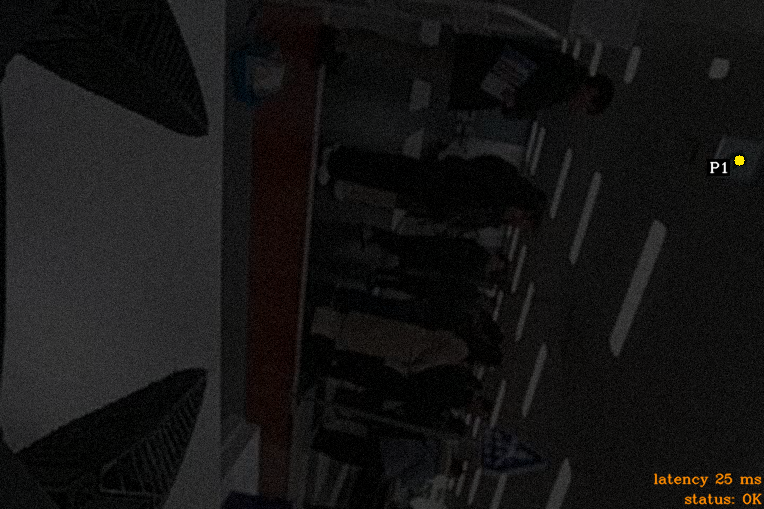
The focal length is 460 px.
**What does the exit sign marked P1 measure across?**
0.26 metres

